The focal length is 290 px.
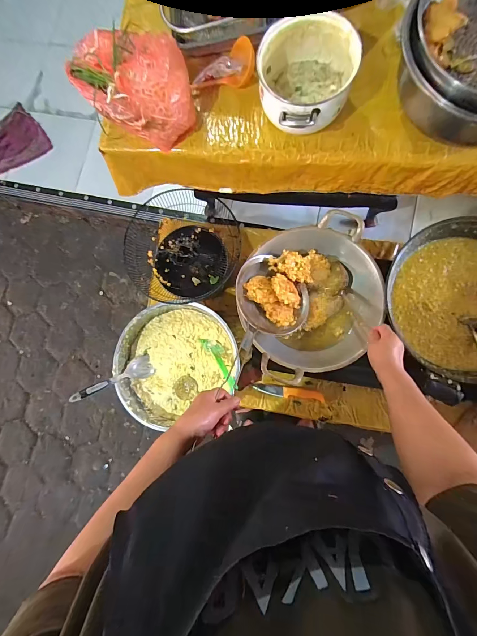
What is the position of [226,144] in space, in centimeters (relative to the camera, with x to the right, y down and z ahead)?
(-2.9, -41.0, 67.5)

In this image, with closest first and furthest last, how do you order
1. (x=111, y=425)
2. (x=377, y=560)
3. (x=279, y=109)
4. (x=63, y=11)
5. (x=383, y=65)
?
(x=377, y=560)
(x=279, y=109)
(x=383, y=65)
(x=111, y=425)
(x=63, y=11)

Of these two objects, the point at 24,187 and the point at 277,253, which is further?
the point at 24,187

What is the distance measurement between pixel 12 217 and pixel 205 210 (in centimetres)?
103.1

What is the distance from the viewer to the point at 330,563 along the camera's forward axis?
0.581ft

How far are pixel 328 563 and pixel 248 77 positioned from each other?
2.767 ft

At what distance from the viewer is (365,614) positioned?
153 mm

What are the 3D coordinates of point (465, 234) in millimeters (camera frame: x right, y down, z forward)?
(588, -216, 740)

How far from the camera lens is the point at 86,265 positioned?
140.6cm

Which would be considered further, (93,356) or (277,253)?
(93,356)

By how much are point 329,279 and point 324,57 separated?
499mm

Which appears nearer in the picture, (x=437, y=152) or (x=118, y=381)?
(x=437, y=152)

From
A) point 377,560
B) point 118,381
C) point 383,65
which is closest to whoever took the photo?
point 377,560

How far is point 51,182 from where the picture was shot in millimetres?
1447

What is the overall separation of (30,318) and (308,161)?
1470 millimetres

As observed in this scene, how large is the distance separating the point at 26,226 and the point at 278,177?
1425 mm

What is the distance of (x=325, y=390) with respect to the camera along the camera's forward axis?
924mm

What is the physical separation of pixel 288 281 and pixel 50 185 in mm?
1410

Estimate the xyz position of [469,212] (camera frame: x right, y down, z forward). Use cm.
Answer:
(96.2, -43.9, 119.3)

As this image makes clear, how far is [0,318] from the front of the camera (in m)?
1.437

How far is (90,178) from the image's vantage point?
4.874ft

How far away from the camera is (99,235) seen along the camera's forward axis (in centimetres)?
144.9

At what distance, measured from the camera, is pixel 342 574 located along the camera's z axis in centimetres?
17.2
